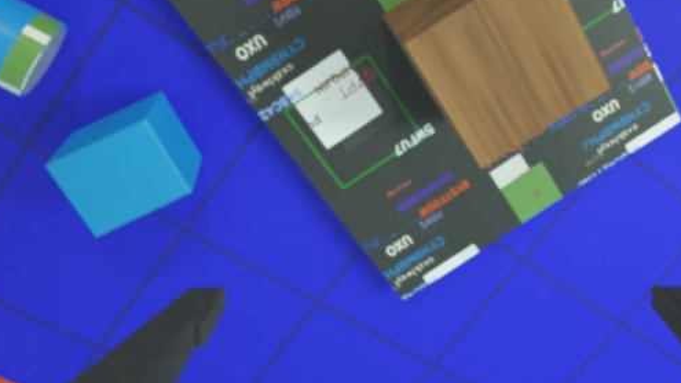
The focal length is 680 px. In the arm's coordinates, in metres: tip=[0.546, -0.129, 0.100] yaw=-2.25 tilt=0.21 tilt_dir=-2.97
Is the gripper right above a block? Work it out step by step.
Block: pixel (127, 164)
Spot straight below the gripper: (382, 150)
Offset right in the image ≈ -0.082 m
Offset up in the image ≈ 0.009 m (measured in the arm's xy plane; from this camera angle, the point appears below the landing spot)
Image right, in the arm's axes = (cos(yaw), sin(yaw)) = (cos(-2.25), sin(-2.25)) = (-0.628, -0.778)
Image up, in the arm's axes = (-sin(yaw), cos(yaw)) = (0.778, -0.628)
Move = offset right * image right + offset up * image up = -0.082 * (-0.628, -0.778) + 0.009 * (0.778, -0.628) = (0.058, 0.058) m
Target = tip + move = (0.546, -0.129) + (0.058, 0.058) = (0.604, -0.071) m
Length of the move = sqrt(0.058^2 + 0.058^2) = 0.082 m
Lined up (within 0.02 m)? 0.082 >= 0.02, so no
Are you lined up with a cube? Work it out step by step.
Cube: pixel (498, 50)
Spot straight below the gripper: (382, 150)
Offset right in the image ≈ 0.026 m
Offset up in the image ≈ 0.046 m
Image right, in the arm's axes = (cos(yaw), sin(yaw)) = (cos(-2.25), sin(-2.25)) = (-0.628, -0.778)
Image up, in the arm's axes = (-sin(yaw), cos(yaw)) = (0.778, -0.628)
Move = offset right * image right + offset up * image up = 0.026 * (-0.628, -0.778) + 0.046 * (0.778, -0.628) = (0.019, -0.049) m
Target = tip + move = (0.546, -0.129) + (0.019, -0.049) = (0.565, -0.178) m
Length of the move = sqrt(0.019^2 + (-0.049)^2) = 0.053 m
Lined up (within 0.02 m)? 0.053 >= 0.02, so no
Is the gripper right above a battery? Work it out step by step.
Battery: pixel (4, 36)
Spot straight below the gripper: (382, 150)
Offset right in the image ≈ -0.112 m
Offset up in the image ≈ 0.047 m
Image right, in the arm's axes = (cos(yaw), sin(yaw)) = (cos(-2.25), sin(-2.25)) = (-0.628, -0.778)
Image up, in the arm's axes = (-sin(yaw), cos(yaw)) = (0.778, -0.628)
Move = offset right * image right + offset up * image up = -0.112 * (-0.628, -0.778) + 0.047 * (0.778, -0.628) = (0.107, 0.058) m
Target = tip + move = (0.546, -0.129) + (0.107, 0.058) = (0.653, -0.071) m
Length of the move = sqrt(0.107^2 + 0.058^2) = 0.122 m
Lined up (within 0.02 m)? 0.122 >= 0.02, so no
